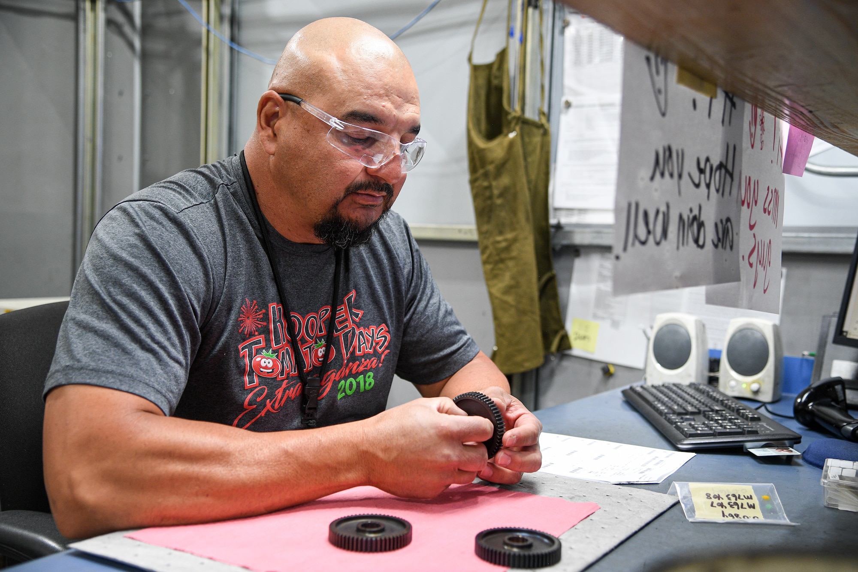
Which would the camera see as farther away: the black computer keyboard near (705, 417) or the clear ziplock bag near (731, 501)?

The black computer keyboard is the more distant one.

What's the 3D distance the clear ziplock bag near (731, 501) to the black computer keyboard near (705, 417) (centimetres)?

My estimate is 35 cm.

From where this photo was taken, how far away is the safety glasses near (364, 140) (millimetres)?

Around 1233 mm.

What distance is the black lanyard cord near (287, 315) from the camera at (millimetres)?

1206 mm from the camera.

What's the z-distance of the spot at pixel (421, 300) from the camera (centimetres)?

Depth: 144 cm.

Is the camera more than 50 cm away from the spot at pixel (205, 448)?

yep

